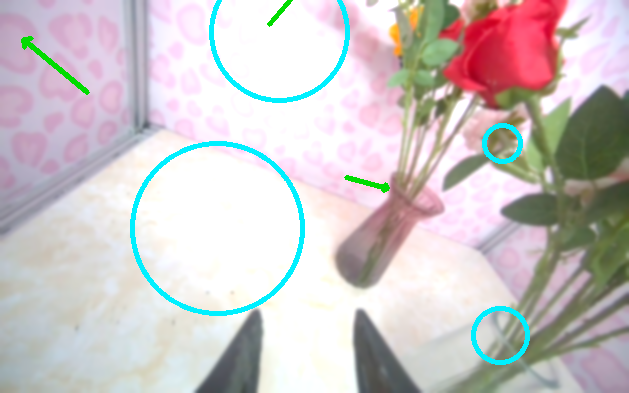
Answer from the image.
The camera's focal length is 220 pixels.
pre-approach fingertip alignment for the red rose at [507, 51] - right by 11.5 cm / up by 10.0 cm
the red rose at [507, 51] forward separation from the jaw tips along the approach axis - 8.2 cm
